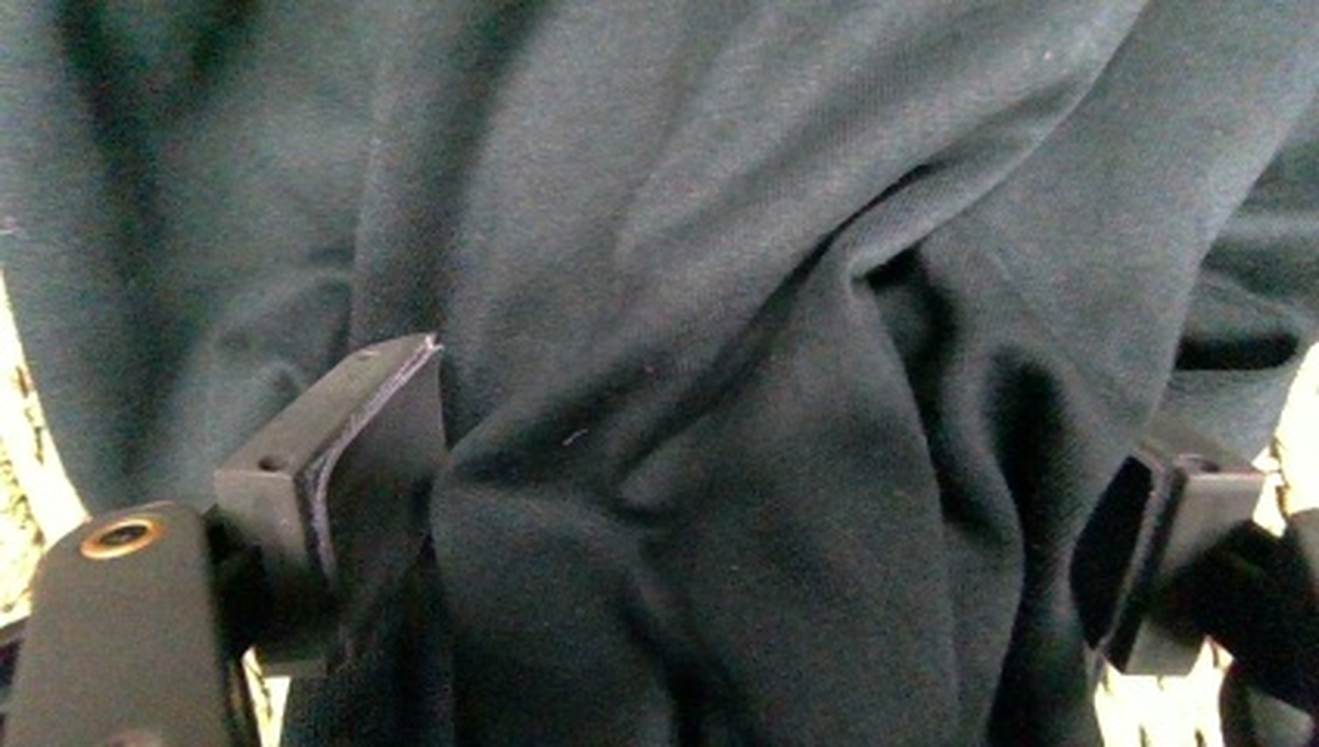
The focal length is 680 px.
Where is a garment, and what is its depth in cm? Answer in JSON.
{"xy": [794, 241], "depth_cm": 8.2}
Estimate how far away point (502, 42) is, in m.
0.088
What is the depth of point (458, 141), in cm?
9.0
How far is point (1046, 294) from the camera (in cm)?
8.6
